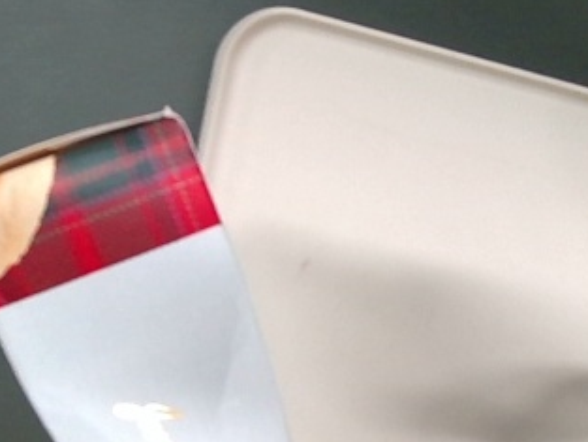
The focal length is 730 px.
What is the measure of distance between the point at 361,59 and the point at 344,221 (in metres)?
0.086

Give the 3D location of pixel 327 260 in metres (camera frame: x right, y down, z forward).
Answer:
(0.019, 0.023, 0.409)

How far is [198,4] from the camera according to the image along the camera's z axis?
15.34 inches

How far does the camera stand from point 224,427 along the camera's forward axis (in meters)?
0.125

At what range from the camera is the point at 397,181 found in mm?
406

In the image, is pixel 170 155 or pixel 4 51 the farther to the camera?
pixel 4 51

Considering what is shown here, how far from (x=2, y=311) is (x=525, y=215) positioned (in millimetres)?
345

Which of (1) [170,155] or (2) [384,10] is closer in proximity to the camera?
(1) [170,155]

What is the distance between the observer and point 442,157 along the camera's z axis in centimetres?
40.6

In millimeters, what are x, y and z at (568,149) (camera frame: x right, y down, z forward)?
(154, -40, 411)

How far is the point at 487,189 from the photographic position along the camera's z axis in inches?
16.14

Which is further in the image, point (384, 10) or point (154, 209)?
point (384, 10)

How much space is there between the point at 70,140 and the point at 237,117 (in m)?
0.277

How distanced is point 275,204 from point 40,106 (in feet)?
0.432

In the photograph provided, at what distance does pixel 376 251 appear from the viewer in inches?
16.15

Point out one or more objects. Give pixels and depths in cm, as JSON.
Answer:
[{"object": "box", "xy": [134, 352], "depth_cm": 12.2}]

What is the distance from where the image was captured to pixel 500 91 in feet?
1.326

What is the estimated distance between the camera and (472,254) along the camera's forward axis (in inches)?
16.31
